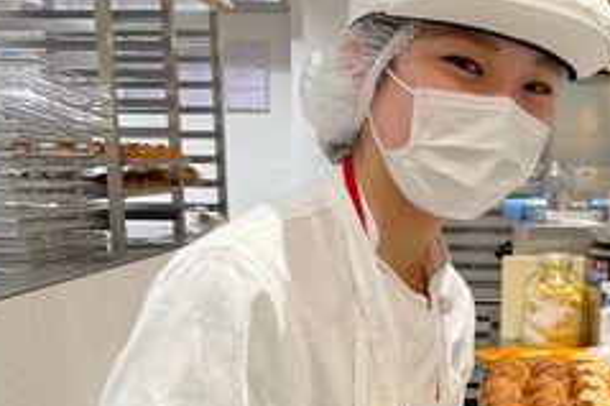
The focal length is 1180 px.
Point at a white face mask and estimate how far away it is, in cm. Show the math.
Pixel: (463, 151)
Edges: (386, 162), (547, 139)
Apparent size = sqrt((547 - 386)^2 + (162 - 139)^2) = 163 px
Real size: about 15.0 cm
Distance from the camera = focal length * real size / apparent size = 1180 * 15.0 / 163 = 108.6 cm
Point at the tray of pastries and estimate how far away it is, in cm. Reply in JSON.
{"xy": [580, 397], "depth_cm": 201.1}
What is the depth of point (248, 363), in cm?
95.3
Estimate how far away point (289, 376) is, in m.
0.978
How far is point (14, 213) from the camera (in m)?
2.029
